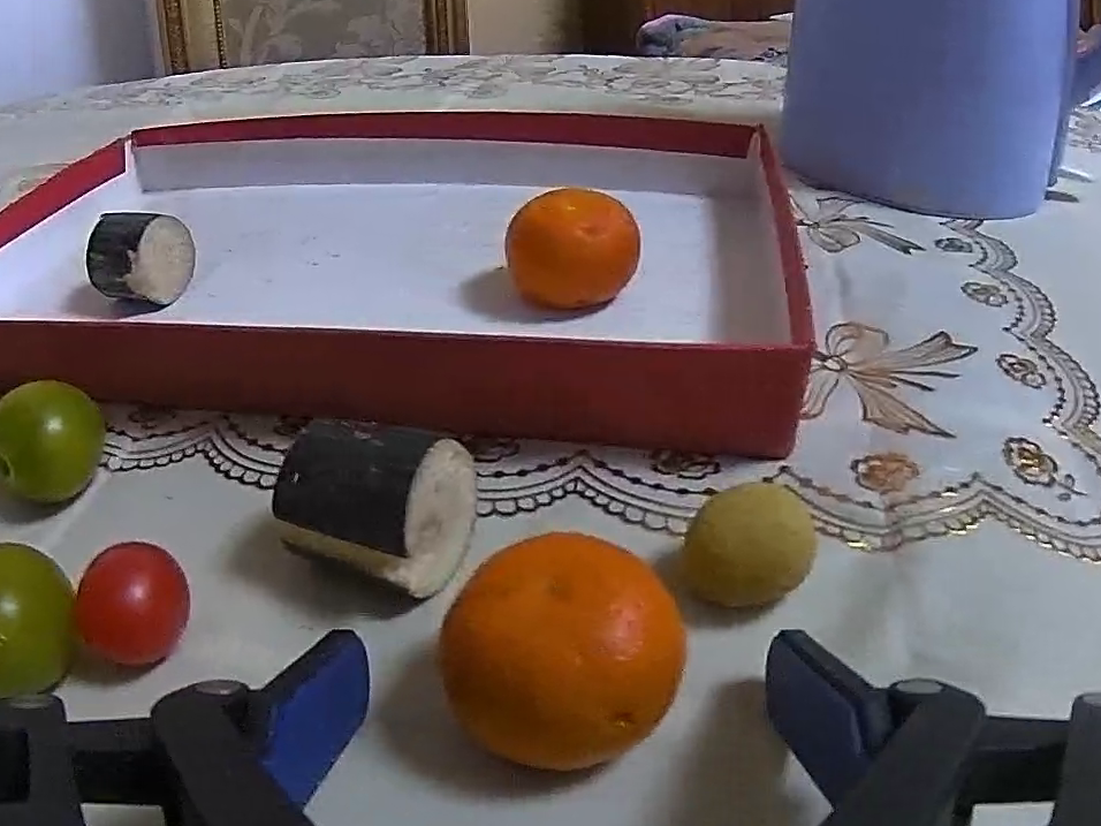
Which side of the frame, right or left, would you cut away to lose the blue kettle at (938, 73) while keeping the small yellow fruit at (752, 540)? right
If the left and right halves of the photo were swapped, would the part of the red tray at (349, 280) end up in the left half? no
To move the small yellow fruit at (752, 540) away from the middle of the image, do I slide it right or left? right
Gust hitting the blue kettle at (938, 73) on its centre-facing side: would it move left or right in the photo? right
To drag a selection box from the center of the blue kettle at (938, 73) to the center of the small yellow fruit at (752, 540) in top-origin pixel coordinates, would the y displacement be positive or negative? positive
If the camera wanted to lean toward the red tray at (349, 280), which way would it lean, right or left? left
